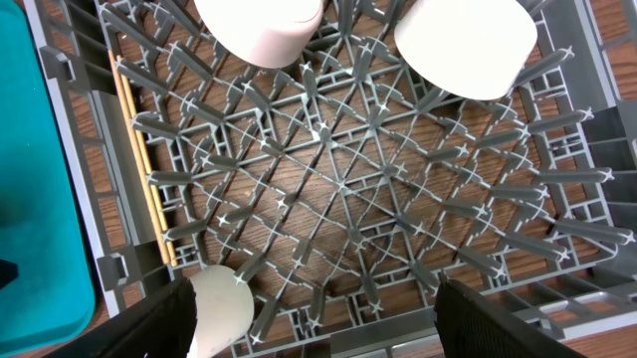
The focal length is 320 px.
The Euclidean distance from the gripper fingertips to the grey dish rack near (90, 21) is 16in.
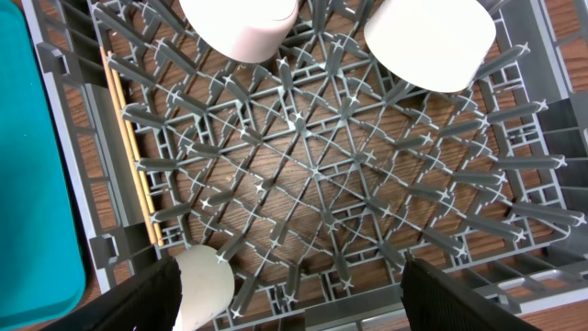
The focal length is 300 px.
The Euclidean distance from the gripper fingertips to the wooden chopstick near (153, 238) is 12in.
